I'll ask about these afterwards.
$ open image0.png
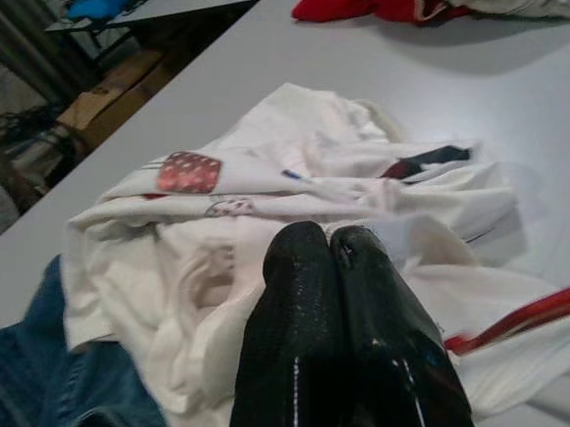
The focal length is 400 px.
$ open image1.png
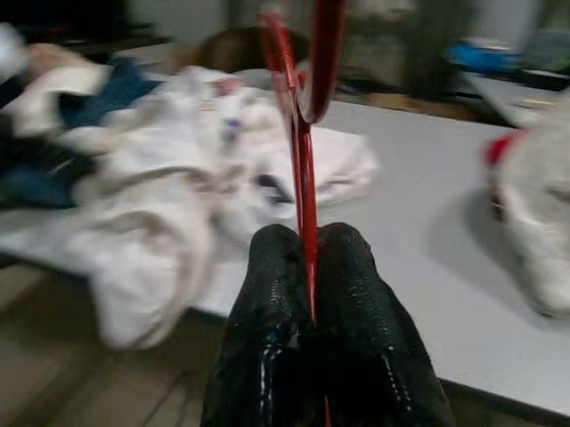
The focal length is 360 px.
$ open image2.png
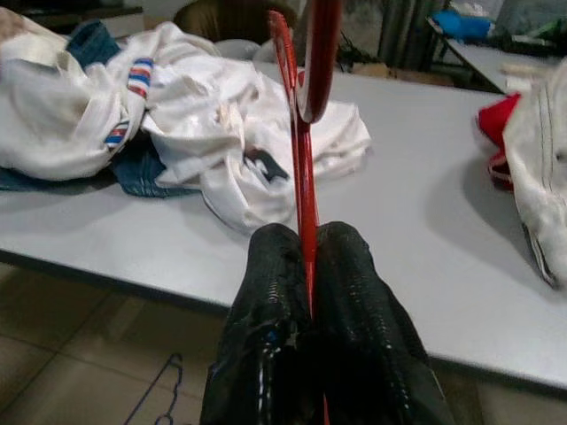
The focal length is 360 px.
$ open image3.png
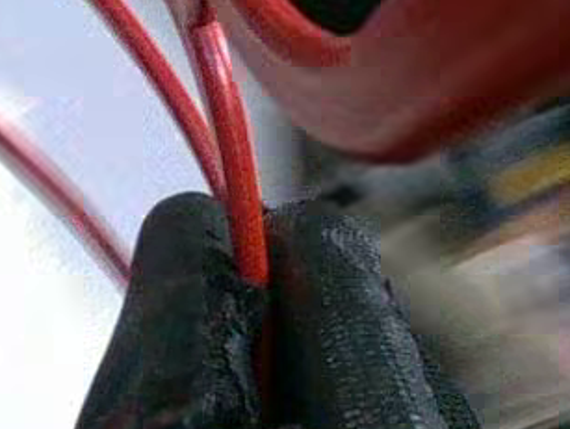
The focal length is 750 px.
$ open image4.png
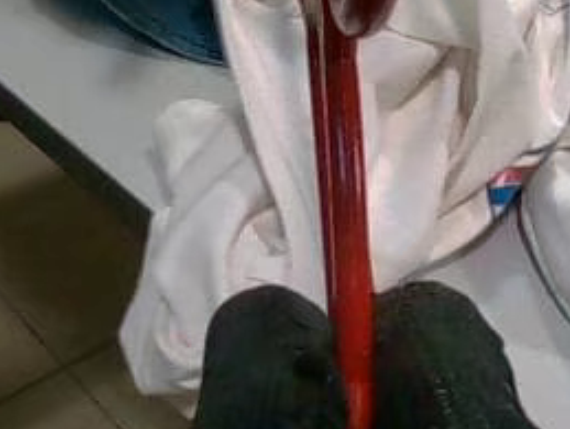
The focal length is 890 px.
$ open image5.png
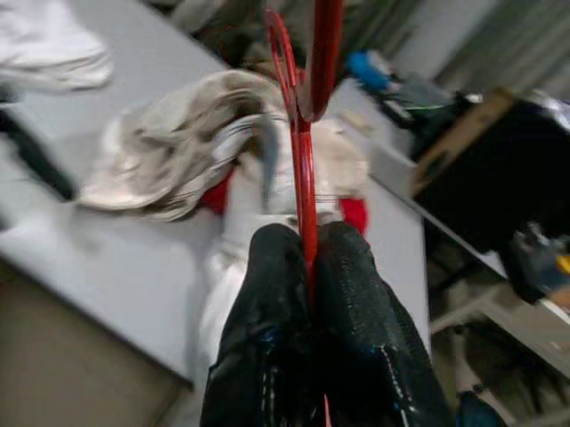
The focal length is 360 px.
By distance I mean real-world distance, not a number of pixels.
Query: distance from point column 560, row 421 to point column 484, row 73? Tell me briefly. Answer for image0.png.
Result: Estimated: 307 millimetres.
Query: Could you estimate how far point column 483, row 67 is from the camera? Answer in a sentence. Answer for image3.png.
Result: It's 66 millimetres away.
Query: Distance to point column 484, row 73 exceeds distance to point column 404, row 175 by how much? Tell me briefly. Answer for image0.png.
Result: Roughly 98 millimetres farther from the camera.
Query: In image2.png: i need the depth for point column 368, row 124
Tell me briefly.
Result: Looks like 538 millimetres.
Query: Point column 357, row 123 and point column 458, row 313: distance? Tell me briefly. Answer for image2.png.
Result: Somewhere around 273 millimetres.
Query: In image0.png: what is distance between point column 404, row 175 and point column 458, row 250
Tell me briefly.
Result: roughly 65 millimetres
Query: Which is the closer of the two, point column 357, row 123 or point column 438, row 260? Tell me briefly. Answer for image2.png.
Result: Point column 438, row 260, by the look of it.
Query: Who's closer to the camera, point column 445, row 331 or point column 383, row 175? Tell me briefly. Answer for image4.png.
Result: Point column 445, row 331, I think.
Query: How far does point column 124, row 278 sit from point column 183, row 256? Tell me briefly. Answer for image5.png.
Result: Roughly 74 millimetres in a straight line.
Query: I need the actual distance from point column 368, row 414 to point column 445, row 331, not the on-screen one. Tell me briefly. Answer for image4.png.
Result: Best guess: 10 millimetres.
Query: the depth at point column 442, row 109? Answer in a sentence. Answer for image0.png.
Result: It's roughly 375 millimetres from the lens.
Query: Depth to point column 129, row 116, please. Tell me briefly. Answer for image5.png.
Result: Depth: 432 millimetres.
